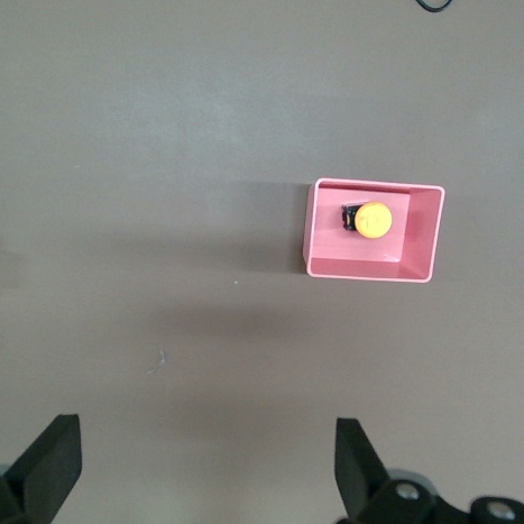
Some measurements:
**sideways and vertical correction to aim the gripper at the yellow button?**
Right 16 centimetres, up 8 centimetres.

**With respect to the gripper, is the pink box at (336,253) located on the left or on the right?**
Right.

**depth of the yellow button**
46 centimetres.

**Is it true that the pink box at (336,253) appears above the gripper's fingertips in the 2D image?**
Yes.

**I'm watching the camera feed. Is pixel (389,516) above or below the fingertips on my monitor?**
Below.

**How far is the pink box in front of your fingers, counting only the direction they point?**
40 centimetres.

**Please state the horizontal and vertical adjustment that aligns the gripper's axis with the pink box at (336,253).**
Right 14 centimetres, up 4 centimetres.

